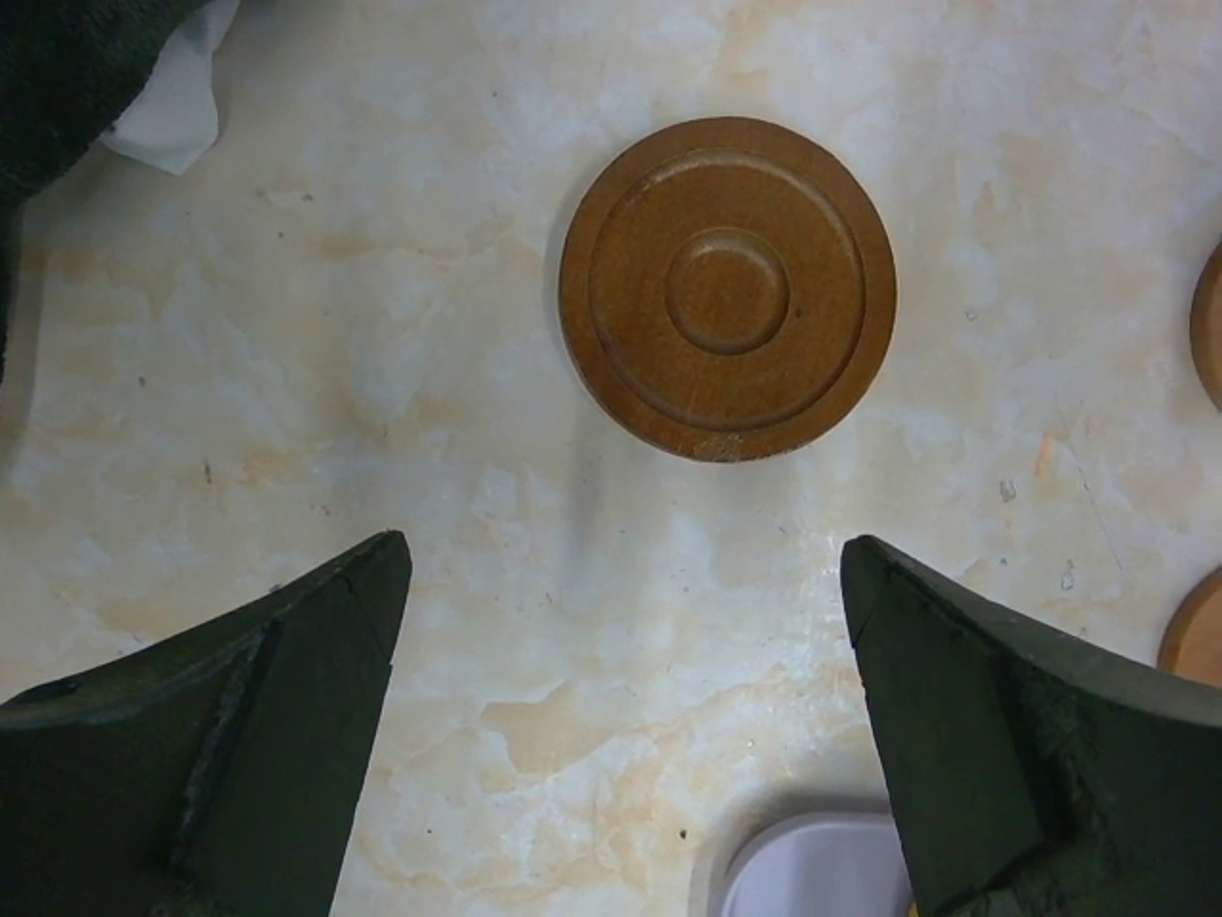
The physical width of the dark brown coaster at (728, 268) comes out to 0.108 m.
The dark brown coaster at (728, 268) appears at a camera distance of 0.241 m.
